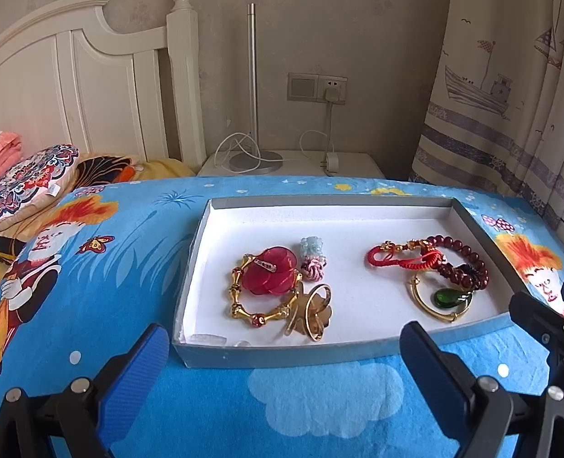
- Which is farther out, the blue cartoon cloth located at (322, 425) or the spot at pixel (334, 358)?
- the spot at pixel (334, 358)
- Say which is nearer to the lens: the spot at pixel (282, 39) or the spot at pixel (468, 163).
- the spot at pixel (468, 163)
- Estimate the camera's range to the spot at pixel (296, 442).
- 12.8 cm
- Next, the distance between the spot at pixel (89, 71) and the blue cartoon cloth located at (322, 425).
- 103.2 cm
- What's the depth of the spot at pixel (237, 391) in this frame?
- 15.5 cm
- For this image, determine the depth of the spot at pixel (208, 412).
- 14.2 cm
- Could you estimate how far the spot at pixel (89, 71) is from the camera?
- 63.7 cm
